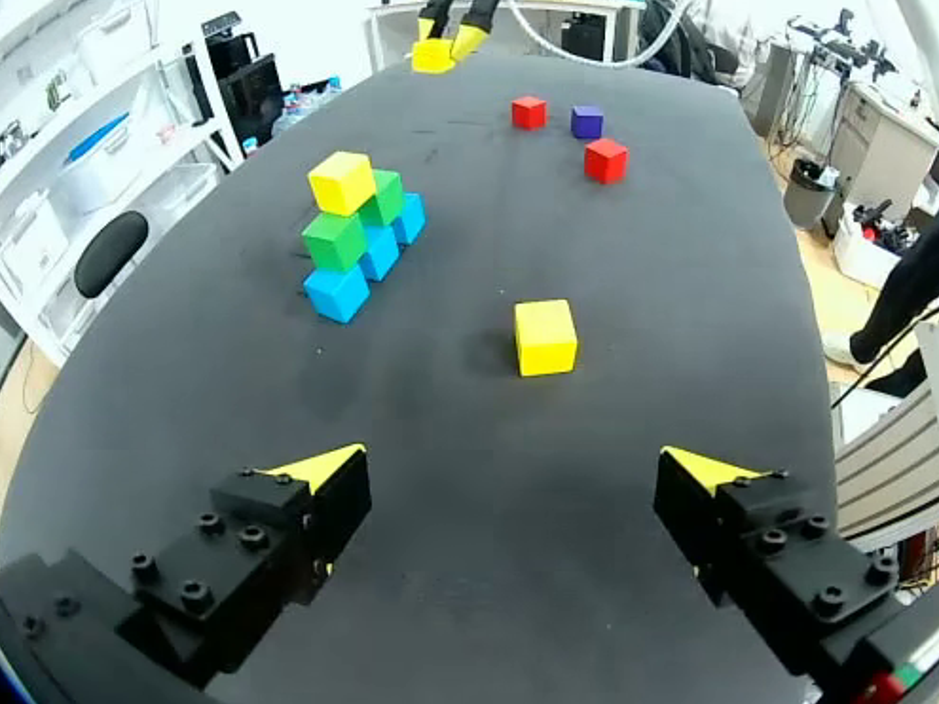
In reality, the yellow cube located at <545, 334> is 3.1 cm wide.
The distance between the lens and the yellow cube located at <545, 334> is 21.1 cm.
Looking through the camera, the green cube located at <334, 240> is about 22.7 cm away.
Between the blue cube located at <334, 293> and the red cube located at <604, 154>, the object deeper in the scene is the red cube.
